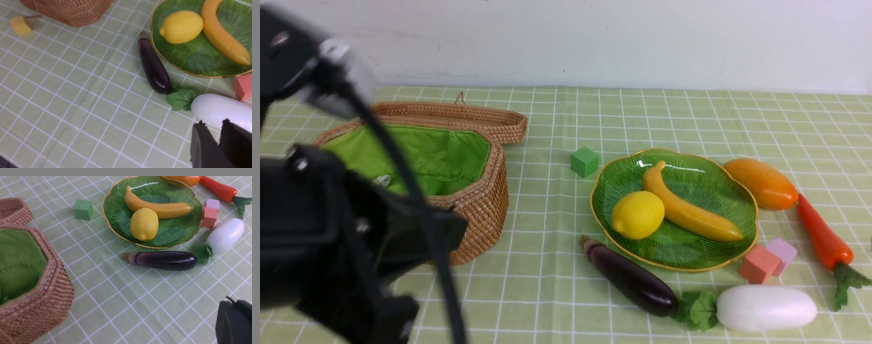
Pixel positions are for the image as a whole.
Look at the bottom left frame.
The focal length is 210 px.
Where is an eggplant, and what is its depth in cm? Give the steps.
Position in the image: (163, 260)
Opposite edges: (128, 260), (197, 260)
Span in the image = 197 − 128 = 69 px
True span ≈ 15.1 cm
Distance from the camera = focal length × true span / span in the image = 210 × 15.1 / 69 = 46.0 cm
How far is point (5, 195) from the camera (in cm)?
54.9
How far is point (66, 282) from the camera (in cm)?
35.8
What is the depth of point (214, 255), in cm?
53.5
